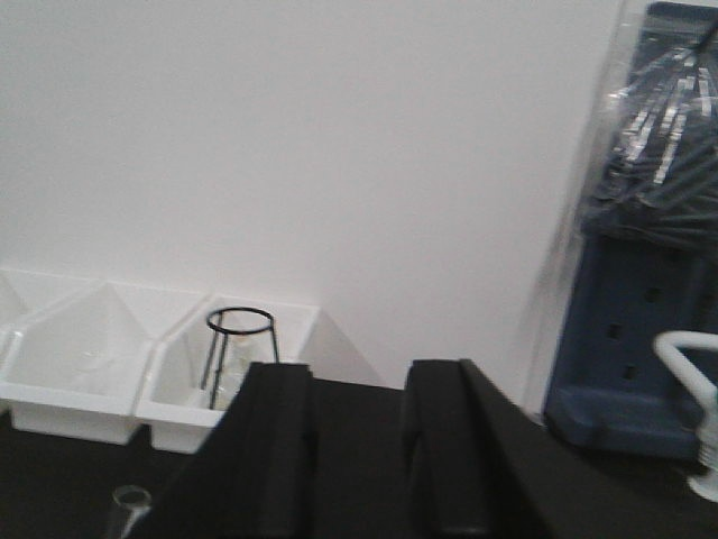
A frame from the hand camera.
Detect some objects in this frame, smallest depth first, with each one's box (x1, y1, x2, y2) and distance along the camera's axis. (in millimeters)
1. clear plastic bag: [583, 22, 718, 259]; 635 mm
2. white plastic bin: [136, 296, 320, 453]; 665 mm
3. clear plastic bag: [215, 336, 256, 410]; 683 mm
4. black wire stand: [201, 307, 280, 410]; 695 mm
5. white plastic bin: [0, 283, 205, 444]; 728 mm
6. dark blue plastic crate: [544, 2, 718, 459]; 771 mm

